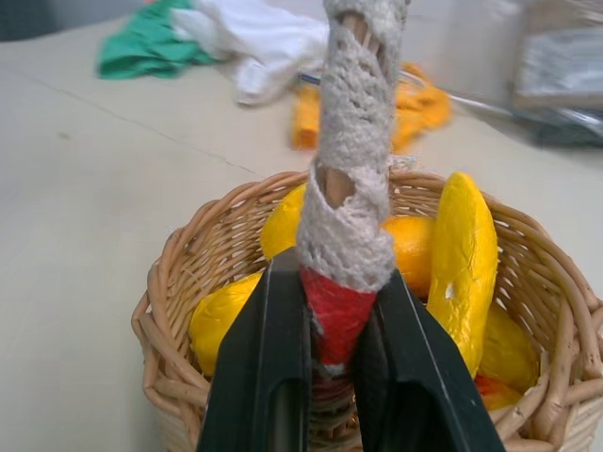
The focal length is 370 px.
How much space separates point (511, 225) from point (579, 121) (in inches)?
16.48

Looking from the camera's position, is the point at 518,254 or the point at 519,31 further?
the point at 519,31

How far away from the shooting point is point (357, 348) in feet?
0.226

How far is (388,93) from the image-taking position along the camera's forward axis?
61mm

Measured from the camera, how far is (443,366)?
5.8 cm

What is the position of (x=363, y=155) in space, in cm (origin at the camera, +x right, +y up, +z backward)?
(1.1, 1.1, -6.0)

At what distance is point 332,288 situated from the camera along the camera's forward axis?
0.206ft

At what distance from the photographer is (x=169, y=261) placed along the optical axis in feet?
0.578

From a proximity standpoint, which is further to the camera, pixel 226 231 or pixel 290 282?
pixel 226 231

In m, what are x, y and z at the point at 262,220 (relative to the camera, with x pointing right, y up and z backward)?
(-0.020, 0.003, -0.231)

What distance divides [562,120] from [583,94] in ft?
0.124

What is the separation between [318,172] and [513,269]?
7.48 inches

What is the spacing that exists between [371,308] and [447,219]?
5.74 inches

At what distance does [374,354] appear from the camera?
0.200ft

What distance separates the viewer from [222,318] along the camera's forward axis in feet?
0.572

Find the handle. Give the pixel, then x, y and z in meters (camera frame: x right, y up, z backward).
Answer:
(334, 305), at (0.007, -0.014, -0.064)

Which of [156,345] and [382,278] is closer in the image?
[382,278]

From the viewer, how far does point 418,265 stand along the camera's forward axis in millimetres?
204
